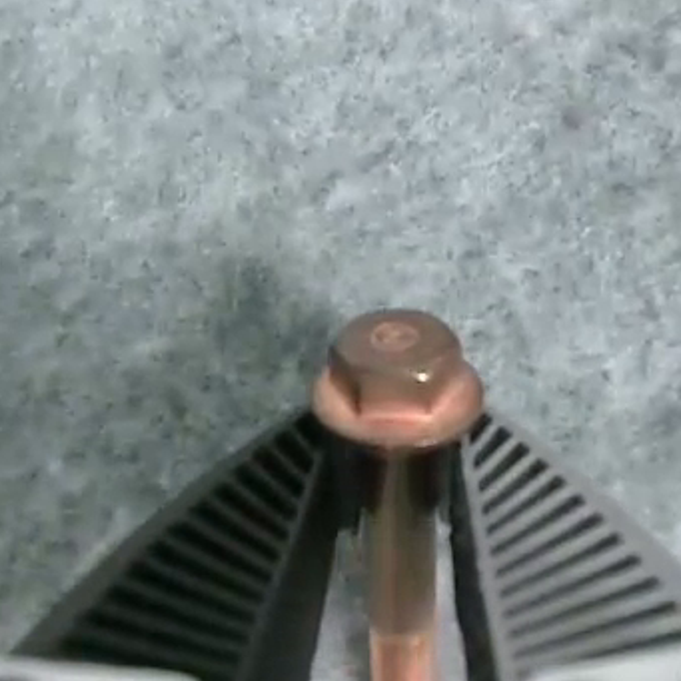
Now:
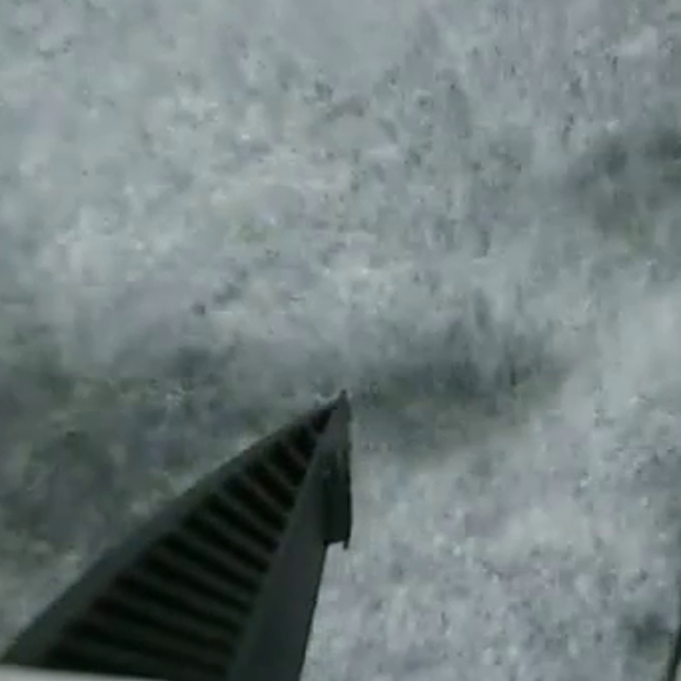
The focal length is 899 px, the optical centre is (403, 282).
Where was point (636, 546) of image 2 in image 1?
out of view
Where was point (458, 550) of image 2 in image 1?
out of view
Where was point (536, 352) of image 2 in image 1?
hidden
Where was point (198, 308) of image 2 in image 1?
hidden
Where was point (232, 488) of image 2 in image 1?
on the gripper
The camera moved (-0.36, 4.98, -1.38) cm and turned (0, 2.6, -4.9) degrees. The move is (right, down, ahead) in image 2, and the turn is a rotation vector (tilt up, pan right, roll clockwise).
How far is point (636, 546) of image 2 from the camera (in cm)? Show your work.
Match in image 1: out of view, so can't triangulate
Depth by eye ≈ 16.3 cm
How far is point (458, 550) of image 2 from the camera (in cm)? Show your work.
Match in image 1: out of view, so can't triangulate
Depth by eye ≈ 16.5 cm
